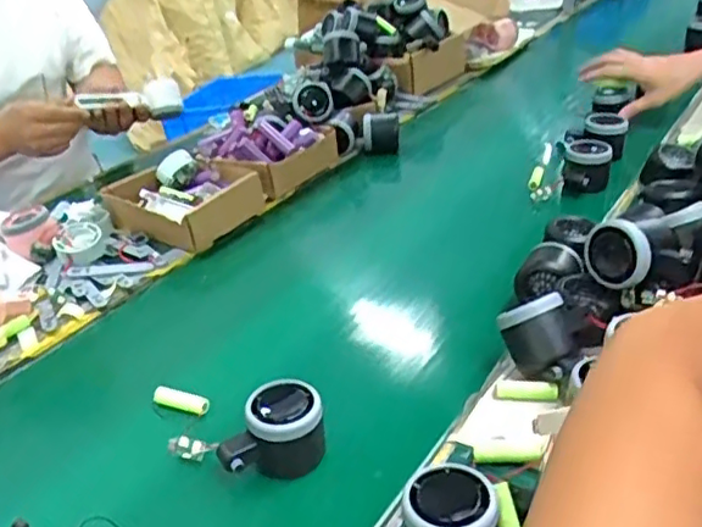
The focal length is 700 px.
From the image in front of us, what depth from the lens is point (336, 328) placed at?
1380 mm

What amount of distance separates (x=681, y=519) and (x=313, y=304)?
0.981 m

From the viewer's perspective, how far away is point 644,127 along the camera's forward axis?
1.125 meters

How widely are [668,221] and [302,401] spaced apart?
1.143 ft

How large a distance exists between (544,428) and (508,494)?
50 millimetres

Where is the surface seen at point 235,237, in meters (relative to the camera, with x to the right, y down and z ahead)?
(-0.170, -0.039, 1.036)

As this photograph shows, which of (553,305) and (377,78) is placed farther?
(377,78)

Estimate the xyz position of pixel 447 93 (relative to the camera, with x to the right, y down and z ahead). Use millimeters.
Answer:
(211, -370, 1531)

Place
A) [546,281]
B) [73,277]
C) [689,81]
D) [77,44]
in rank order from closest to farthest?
1. [546,281]
2. [73,277]
3. [689,81]
4. [77,44]

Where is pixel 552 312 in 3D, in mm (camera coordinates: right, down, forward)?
(167, 41, 582)

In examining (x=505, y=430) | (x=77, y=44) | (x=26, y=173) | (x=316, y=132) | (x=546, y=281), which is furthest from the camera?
(x=77, y=44)

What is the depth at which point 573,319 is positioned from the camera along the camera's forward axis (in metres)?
0.583

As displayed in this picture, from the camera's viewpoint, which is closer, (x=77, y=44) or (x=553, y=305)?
(x=553, y=305)

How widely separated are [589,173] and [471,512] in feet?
2.078

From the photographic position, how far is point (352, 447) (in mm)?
1356

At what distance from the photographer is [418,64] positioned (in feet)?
4.773

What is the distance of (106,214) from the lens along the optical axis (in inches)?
36.56

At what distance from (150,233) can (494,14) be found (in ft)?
4.323

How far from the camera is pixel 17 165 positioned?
50.18 inches

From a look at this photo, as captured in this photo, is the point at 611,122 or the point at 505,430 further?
the point at 611,122

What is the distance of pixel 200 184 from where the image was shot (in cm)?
98.7

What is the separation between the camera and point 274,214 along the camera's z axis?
3.516 feet

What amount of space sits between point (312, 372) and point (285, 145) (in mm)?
493
